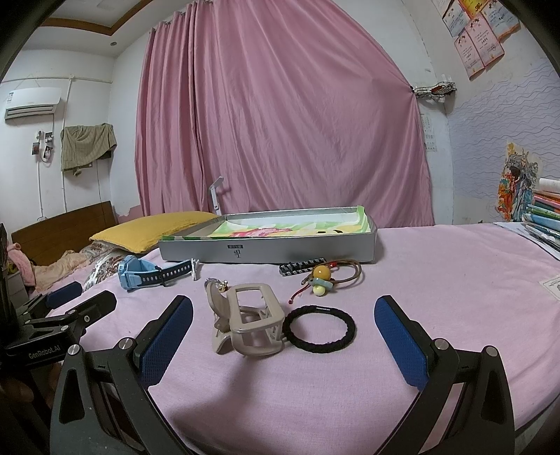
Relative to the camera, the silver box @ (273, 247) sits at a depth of 26.9 cm.
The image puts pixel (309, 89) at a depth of 120.7 cm.
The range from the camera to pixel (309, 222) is 49.3 cm.
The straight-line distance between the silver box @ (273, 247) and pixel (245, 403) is 19.3 cm.
